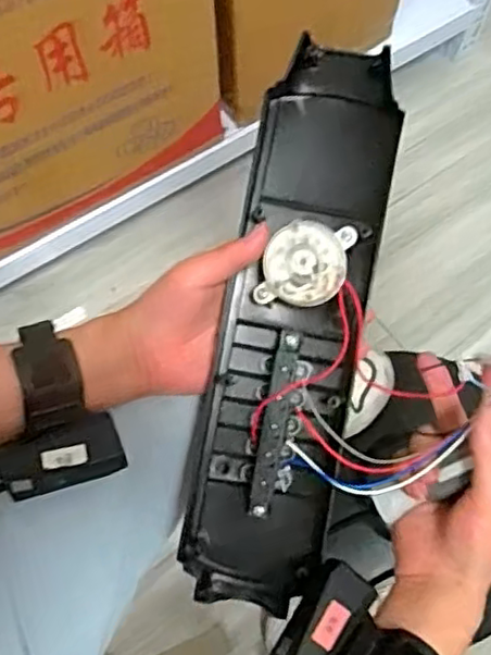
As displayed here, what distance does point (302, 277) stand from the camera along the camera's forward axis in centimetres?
43.3

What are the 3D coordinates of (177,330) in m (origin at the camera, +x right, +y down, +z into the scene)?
(-0.041, 0.002, 0.446)

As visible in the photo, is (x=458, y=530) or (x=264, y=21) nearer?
(x=458, y=530)

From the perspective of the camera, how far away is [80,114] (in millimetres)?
862

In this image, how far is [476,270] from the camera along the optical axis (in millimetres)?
1170

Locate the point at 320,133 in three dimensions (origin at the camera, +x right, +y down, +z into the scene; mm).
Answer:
(52, -131, 471)

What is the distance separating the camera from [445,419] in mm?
474

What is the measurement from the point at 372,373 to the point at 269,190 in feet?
1.791

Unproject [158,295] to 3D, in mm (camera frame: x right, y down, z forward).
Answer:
(-53, -20, 440)

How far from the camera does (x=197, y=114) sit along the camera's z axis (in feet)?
3.267

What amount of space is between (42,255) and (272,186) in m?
0.672

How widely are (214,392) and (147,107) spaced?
0.570 m

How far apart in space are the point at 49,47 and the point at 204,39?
0.716 ft

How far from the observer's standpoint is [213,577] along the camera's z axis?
463 millimetres

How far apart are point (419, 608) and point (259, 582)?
0.107 meters

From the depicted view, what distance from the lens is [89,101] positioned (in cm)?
85.0

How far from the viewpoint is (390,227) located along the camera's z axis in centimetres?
121.0

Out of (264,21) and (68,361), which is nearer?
(68,361)

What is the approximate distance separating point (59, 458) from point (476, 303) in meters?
0.888

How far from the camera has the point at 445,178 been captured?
1.239 m
